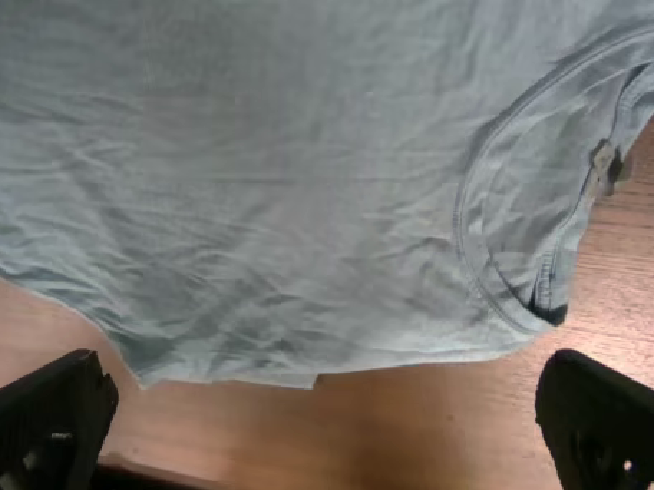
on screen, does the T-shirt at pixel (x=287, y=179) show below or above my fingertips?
The T-shirt at pixel (x=287, y=179) appears above the fingertips in the shot.

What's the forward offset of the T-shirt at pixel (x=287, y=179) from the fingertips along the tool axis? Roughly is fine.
Depth-wise, along the approach, the T-shirt lies in front of the fingers by 23 cm.

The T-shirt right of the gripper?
no

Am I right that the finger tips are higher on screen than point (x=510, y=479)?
Yes.

